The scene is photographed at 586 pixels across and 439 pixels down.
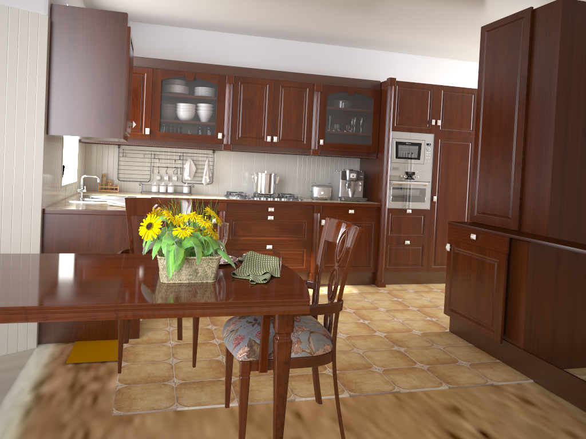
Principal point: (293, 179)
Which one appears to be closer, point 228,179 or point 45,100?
point 45,100

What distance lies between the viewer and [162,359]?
288cm

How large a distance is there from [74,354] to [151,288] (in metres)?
1.76

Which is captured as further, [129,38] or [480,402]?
[129,38]

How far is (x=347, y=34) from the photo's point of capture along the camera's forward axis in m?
4.92

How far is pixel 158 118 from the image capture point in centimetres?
450

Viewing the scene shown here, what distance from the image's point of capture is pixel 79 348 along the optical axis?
2.99 metres

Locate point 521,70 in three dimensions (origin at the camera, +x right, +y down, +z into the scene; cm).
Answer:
(145, -69, 320)

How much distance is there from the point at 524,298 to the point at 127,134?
107 inches

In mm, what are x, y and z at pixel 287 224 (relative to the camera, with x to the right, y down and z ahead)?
(-51, 429, 4726)

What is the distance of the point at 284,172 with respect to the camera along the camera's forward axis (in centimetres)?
530

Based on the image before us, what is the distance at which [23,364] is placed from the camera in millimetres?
2738

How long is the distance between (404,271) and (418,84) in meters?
1.87

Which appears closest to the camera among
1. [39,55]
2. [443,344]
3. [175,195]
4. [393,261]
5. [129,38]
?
[39,55]

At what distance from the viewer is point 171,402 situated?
93.5 inches

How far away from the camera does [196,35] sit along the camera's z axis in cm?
501

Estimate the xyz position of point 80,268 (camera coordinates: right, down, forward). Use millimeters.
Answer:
(-723, 305, 1725)

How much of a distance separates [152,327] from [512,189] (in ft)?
8.34

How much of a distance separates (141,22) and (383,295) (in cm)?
344

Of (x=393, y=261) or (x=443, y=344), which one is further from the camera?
(x=393, y=261)

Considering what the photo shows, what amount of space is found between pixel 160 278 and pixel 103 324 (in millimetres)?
1786

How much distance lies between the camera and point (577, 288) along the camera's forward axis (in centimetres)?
303

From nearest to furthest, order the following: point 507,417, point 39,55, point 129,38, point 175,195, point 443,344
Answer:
point 507,417, point 39,55, point 129,38, point 443,344, point 175,195
